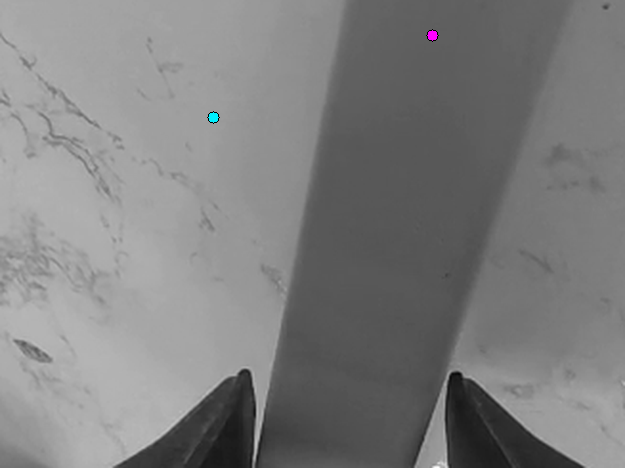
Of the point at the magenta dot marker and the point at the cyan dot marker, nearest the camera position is the point at the magenta dot marker.
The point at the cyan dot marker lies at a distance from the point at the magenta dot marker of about 77 mm.
